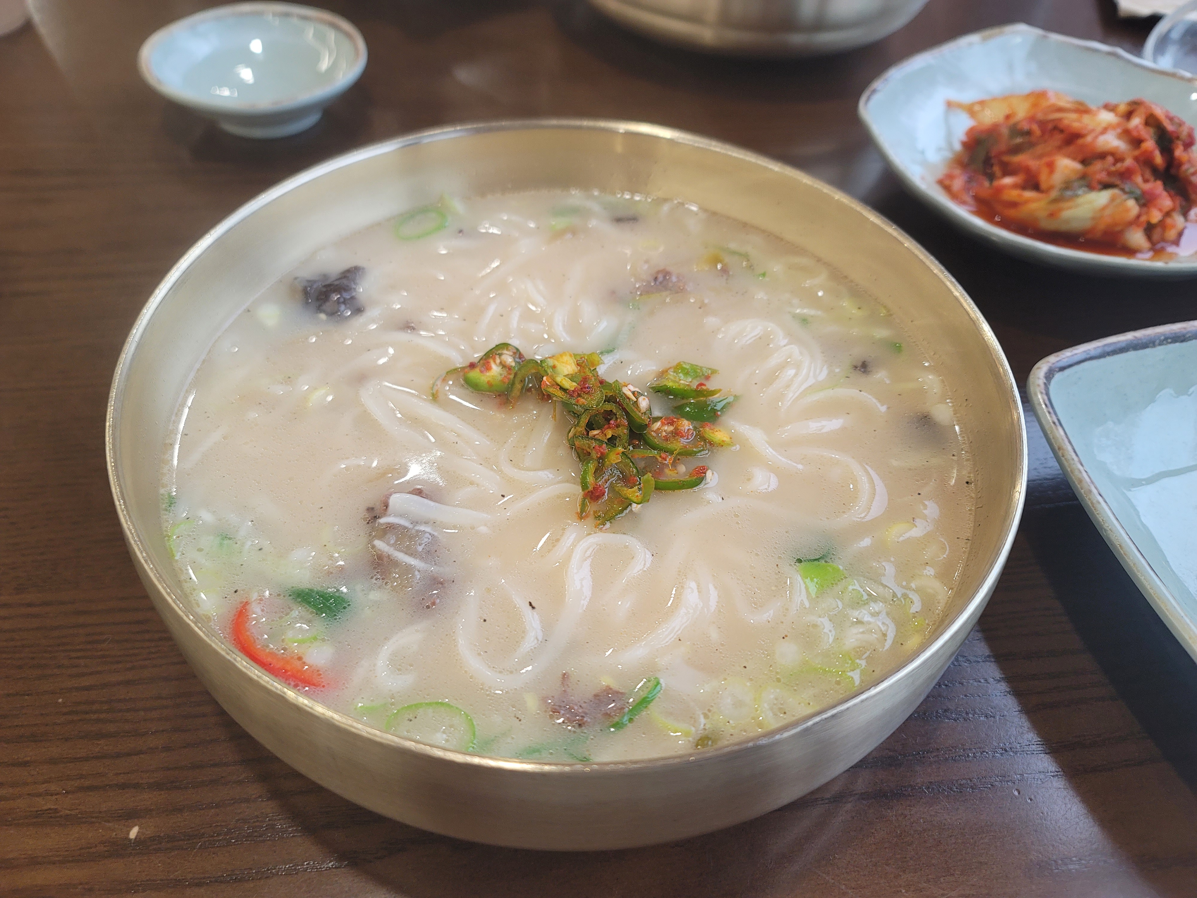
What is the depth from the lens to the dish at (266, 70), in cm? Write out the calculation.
Edges: (137, 61), (366, 61)
Physical size across the line of sight ≈ 10.2 cm
Apparent size = 366 - 137 = 229 px
Focal length ≈ 860 px
Depth = focal length · physical size / apparent size = 860 · 10.2 / 229 = 38.3 cm
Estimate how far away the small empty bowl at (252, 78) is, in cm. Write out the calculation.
Edges: (138, 64), (366, 64)
Physical size across the line of sight ≈ 10.2 cm
Apparent size = 366 - 138 = 228 px
Depth = focal length · physical size / apparent size = 860 · 10.2 / 228 = 38.5 cm
